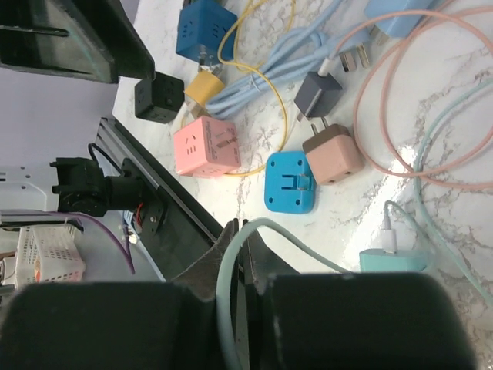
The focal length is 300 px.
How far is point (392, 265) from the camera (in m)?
0.208
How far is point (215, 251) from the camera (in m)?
0.103
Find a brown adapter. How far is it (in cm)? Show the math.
Location: (331, 152)
Opposite edges: (322, 130), (342, 179)
Apparent span = sqrt((342 - 322)**2 + (179 - 130)**2) = 53 px
Actual span ~ 4.8 cm
Depth = focal length * actual span / apparent span = 300 * 4.8 / 53 = 27.2 cm
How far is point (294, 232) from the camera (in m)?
0.323
